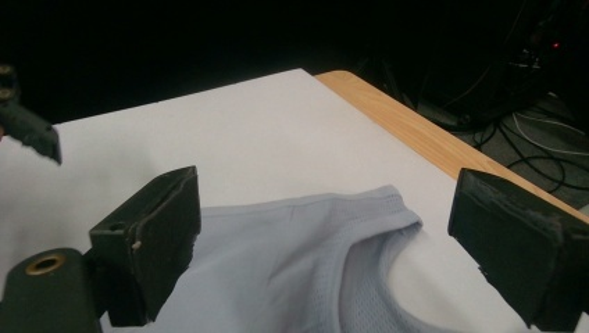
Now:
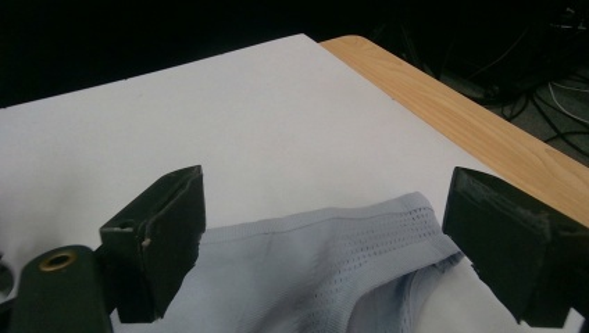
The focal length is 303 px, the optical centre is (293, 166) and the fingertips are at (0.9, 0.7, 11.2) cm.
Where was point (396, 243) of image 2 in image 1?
[375, 215]
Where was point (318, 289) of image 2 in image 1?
[324, 241]
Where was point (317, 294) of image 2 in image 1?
[324, 245]
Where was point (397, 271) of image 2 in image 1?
[376, 230]
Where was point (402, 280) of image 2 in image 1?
[381, 243]
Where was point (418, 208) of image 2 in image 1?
[391, 195]
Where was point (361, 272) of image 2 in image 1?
[353, 231]
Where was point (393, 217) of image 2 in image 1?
[372, 200]
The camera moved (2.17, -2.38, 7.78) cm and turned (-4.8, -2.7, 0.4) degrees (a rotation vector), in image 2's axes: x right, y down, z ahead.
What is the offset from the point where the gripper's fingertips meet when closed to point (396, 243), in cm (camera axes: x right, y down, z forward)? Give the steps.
Match in image 1: (375, 215)
Lens distortion: small
Without the rotation = (375, 215) rotated by (4.8, 2.7, -0.4) degrees = (390, 189)
Shift in y = 189 - 243 = -54 px
Pixels from centre = 189 - 166 = 23 px
Depth = (focal length × move down - pixels from centre × move ahead) / shift = (303 × (-2.38) - 23 × 7.78) / (-54) = (-721.14 - 178.94) / (-54) = -900.08 / (-54) = 16.7 cm
Right of the camera = (x - centre x) × depth / focal length = (396 - 293) × 16.7 / 303 = 5.7 cm
Down from the camera = (y - centre y) × depth / focal length = (243 - 166) × 16.7 / 303 = 4.2 cm
From the fingertips = (right, down, depth) - fingertips = (5.7, 4.2, 16.7) - (0.9, 0.7, 11.2) = (4.8, 3.5, 5.5) cm
Between the fingers? no
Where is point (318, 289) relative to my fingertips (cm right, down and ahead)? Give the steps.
Match in image 1: (324, 241)
Lens distortion: small
Without the rotation = (324, 241) rotated by (4.8, 2.7, -0.4) degrees = (338, 215)
Shift in y = 215 - 289 = -74 px
Pixels from centre = 215 - 166 = 49 px
Depth = (focal length × move down - pixels from centre × move ahead) / shift = (303 × (-2.38) - 49 × 7.78) / (-74) = (-721.14 - 381.22) / (-74) = -1102.36 / (-74) = 14.9 cm
Right of the camera = (x - centre x) × depth / focal length = (318 - 293) × 14.9 / 303 = 1.2 cm
Down from the camera = (y - centre y) × depth / focal length = (289 - 166) × 14.9 / 303 = 6.0 cm
From the fingertips = (right, down, depth) - fingertips = (1.2, 6.0, 14.9) - (0.9, 0.7, 11.2) = (0.3, 5.3, 3.7) cm
Between the fingers? no
